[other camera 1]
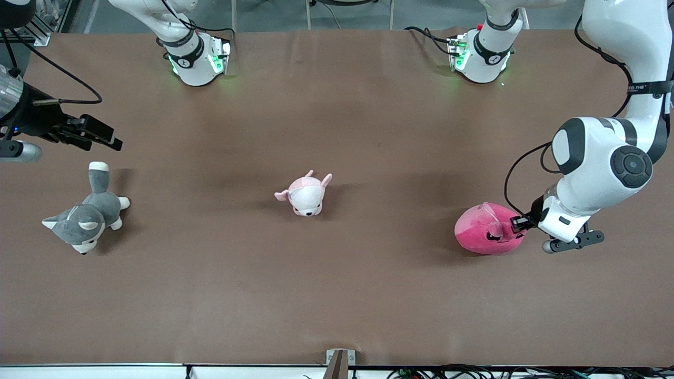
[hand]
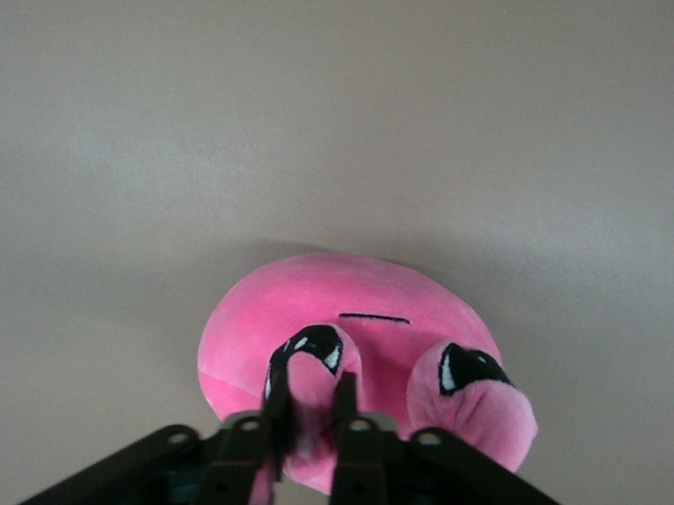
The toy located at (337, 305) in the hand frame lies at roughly 20 cm from the camera.
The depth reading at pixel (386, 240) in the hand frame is 32 cm.
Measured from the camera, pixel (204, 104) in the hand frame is 30 cm away.
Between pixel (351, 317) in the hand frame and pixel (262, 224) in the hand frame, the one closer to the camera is pixel (351, 317) in the hand frame.
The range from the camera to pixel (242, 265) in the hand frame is 32 cm.
